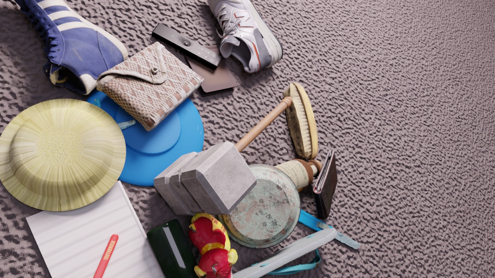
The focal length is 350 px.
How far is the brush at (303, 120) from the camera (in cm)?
81.0
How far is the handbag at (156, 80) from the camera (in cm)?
65.1
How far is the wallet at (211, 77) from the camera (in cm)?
76.9
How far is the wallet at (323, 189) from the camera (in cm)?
76.0
